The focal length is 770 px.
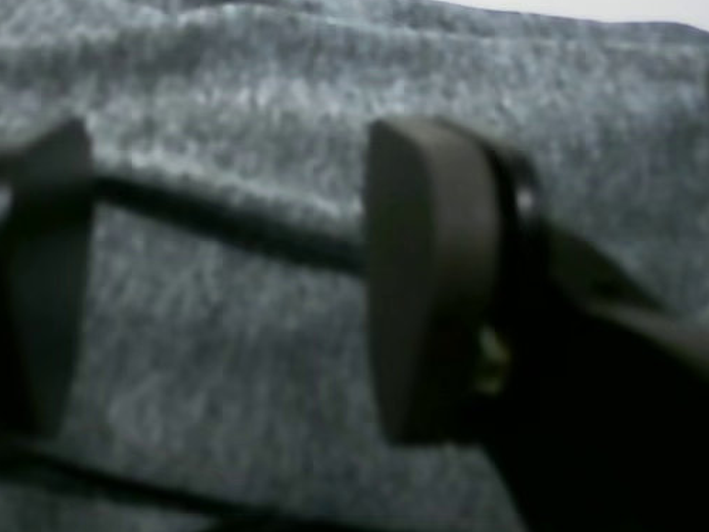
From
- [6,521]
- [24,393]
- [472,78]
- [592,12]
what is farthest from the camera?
[592,12]

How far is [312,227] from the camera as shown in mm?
155

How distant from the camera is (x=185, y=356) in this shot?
0.480 ft

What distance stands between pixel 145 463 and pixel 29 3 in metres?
0.104

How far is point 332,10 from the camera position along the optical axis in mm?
207

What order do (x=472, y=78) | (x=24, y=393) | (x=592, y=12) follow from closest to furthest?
1. (x=24, y=393)
2. (x=472, y=78)
3. (x=592, y=12)

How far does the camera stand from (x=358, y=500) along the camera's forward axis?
6.35 inches

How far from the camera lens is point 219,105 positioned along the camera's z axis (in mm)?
160

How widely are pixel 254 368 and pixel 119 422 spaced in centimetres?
2.8

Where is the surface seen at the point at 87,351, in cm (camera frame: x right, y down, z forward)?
(-5.0, 1.6, 13.9)

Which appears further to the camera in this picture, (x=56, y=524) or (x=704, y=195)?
(x=704, y=195)

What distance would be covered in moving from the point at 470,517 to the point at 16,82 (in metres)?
0.131

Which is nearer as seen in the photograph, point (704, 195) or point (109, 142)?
point (109, 142)

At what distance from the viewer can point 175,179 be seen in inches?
5.60

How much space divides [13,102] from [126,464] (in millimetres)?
74

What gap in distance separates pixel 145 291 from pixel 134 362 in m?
0.013

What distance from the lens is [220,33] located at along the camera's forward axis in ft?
0.542

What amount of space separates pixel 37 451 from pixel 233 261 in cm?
5.3

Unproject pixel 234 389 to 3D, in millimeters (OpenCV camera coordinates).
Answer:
(-24, 24, 151)

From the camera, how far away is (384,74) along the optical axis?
0.184 m

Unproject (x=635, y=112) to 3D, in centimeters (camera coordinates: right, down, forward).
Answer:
(6.6, -3.7, 19.5)

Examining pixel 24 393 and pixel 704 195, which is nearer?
pixel 24 393

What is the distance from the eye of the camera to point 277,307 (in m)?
0.154
